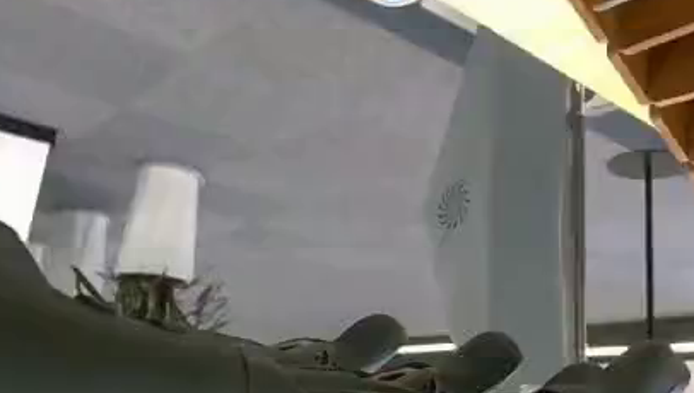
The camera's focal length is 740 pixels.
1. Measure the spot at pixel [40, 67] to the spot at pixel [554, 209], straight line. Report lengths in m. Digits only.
1.58
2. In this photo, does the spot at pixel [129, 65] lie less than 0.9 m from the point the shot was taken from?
no
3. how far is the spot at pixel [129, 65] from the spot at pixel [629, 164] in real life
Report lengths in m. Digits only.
1.64
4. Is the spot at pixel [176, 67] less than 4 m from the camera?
yes
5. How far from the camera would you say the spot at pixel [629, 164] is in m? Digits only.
2.48
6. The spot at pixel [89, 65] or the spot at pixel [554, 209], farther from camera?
spot at pixel [89, 65]
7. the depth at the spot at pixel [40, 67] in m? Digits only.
2.27
